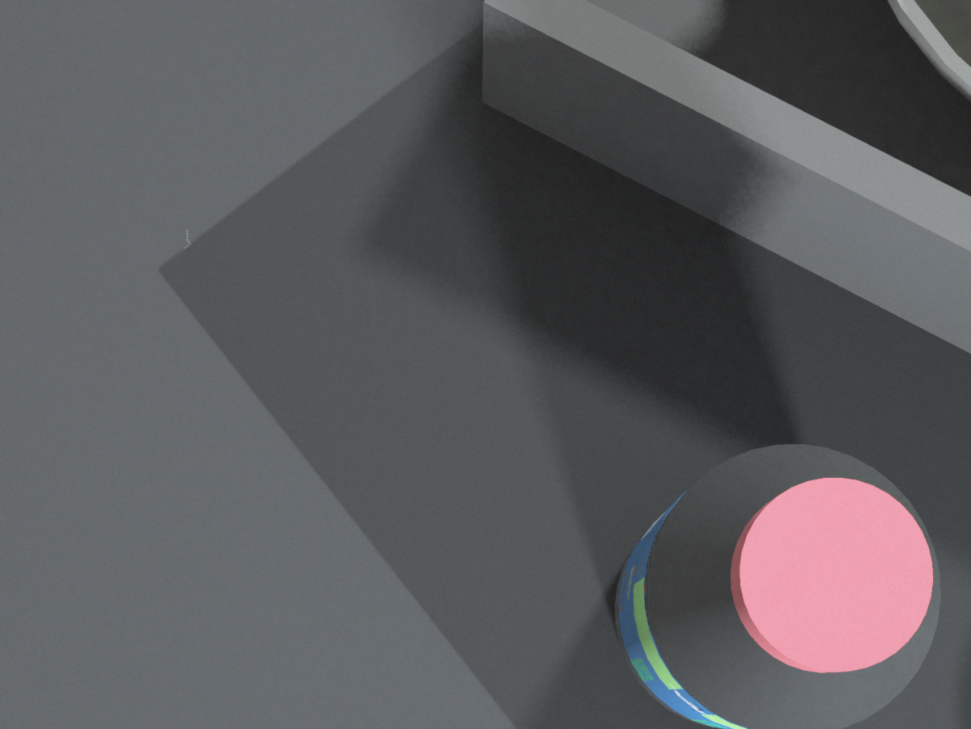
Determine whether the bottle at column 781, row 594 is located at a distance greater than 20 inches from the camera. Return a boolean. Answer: False
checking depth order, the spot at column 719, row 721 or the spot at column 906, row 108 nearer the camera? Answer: The spot at column 719, row 721
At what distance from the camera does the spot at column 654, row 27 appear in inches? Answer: 20.5 inches
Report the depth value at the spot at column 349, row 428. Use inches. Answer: 20.1 inches
